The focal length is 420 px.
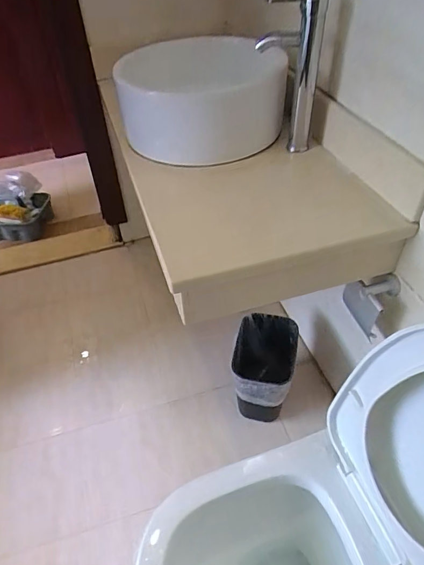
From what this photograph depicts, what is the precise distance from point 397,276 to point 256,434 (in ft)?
2.023

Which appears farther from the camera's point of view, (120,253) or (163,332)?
(120,253)

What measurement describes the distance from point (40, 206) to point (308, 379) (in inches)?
56.22

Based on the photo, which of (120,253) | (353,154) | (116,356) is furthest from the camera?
(120,253)

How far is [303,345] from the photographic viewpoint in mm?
1392

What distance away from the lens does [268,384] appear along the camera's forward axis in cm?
105.6

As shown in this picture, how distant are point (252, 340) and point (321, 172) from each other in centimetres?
51.5

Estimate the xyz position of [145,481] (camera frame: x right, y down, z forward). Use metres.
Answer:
(-0.189, 0.564, 1.142)

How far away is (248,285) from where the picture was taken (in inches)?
30.88

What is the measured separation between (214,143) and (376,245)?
63.0 centimetres

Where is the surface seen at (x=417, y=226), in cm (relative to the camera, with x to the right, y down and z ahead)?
(37.9, -10.1, 79.1)

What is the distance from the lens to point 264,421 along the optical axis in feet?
4.014

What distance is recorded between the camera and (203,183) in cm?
101.1

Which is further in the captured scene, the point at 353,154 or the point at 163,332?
the point at 163,332

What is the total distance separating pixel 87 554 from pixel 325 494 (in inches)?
26.48

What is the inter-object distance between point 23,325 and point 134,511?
0.836 m

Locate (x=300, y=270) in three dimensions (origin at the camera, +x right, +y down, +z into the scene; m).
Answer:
(0.166, -0.021, 0.792)

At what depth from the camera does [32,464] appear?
1.188 metres

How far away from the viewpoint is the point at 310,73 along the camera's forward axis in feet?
3.137

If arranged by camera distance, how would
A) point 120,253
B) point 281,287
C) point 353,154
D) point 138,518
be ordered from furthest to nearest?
1. point 120,253
2. point 138,518
3. point 353,154
4. point 281,287

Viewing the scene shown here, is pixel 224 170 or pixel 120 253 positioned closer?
pixel 224 170

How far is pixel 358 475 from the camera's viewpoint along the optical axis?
699 mm

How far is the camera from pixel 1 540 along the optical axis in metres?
1.022
